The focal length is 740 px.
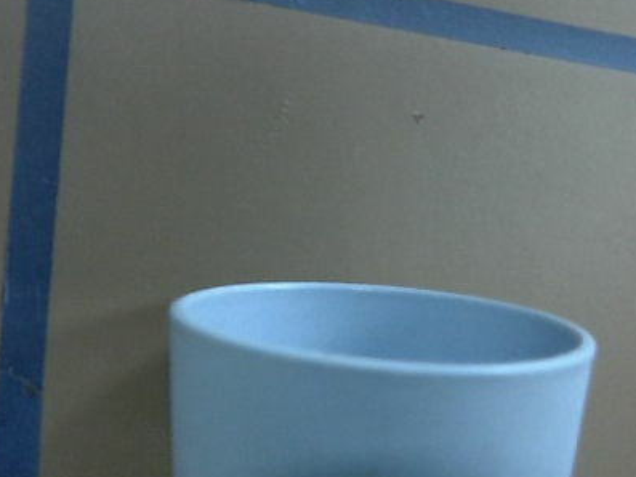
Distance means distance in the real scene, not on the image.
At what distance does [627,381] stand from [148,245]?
160 mm

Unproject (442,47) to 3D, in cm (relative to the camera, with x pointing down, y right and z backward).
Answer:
(-5.6, 3.6, -22.5)

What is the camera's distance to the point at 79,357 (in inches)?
7.57

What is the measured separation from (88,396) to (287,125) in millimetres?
92

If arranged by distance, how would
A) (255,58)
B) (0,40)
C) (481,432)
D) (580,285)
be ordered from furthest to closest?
(580,285)
(255,58)
(0,40)
(481,432)

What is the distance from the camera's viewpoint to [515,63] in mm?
232

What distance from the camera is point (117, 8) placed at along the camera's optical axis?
0.646ft

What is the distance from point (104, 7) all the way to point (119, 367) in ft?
0.309

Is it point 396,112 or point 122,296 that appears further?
point 396,112

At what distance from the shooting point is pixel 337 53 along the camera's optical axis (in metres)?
0.216

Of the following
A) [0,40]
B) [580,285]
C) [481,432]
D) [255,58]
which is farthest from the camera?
[580,285]

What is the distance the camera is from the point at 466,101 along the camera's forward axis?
22.7 centimetres

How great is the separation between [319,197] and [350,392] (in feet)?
0.280

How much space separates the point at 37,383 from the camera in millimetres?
189

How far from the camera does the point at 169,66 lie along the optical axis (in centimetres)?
20.1

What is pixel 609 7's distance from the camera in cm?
24.0

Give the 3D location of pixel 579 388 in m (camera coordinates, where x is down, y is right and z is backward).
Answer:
(0.036, 0.063, -0.180)

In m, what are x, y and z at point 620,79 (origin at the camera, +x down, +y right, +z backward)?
(-0.050, 0.095, -0.243)

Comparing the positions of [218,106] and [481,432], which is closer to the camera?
[481,432]

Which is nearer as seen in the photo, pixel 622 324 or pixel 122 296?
pixel 122 296

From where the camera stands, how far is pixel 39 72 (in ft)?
0.627

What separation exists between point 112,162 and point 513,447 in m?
0.122
